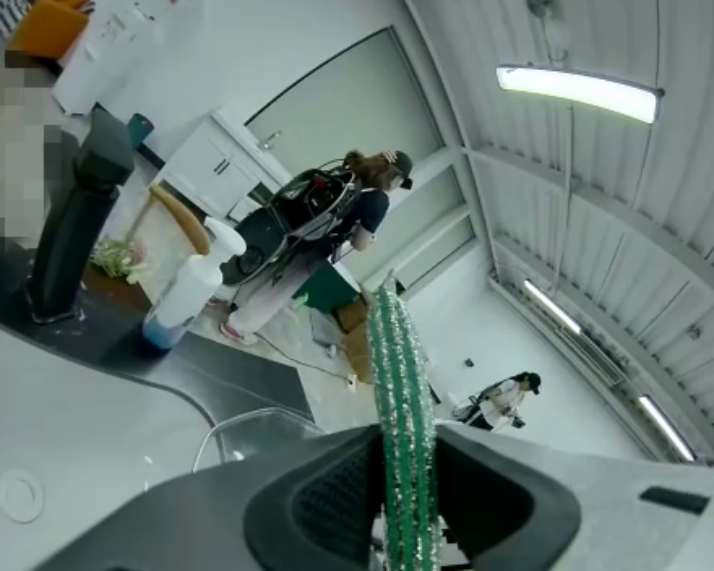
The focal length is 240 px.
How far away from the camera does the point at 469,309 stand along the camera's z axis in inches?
186.11

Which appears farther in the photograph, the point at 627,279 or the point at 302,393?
the point at 627,279

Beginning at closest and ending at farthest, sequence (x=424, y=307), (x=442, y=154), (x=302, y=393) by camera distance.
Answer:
(x=302, y=393), (x=442, y=154), (x=424, y=307)

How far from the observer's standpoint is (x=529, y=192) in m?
2.451

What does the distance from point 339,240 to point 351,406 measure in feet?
4.716

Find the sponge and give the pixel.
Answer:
(401, 442)

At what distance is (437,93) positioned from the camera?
2.384 m

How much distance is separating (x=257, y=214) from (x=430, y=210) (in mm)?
2910

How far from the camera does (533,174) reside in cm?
196.6

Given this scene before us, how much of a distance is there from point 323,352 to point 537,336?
3906 mm

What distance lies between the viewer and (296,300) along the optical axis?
241.5 centimetres

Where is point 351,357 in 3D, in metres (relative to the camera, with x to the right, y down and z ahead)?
(-0.076, 0.783, 2.605)

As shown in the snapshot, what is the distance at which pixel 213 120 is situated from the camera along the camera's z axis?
155.1 cm

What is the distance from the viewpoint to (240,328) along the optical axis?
1462 mm

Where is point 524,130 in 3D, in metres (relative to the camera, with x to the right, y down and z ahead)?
(1.591, -1.618, 1.886)

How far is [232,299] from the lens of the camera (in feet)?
5.269

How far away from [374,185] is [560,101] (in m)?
1.767

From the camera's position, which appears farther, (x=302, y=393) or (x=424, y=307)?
(x=424, y=307)
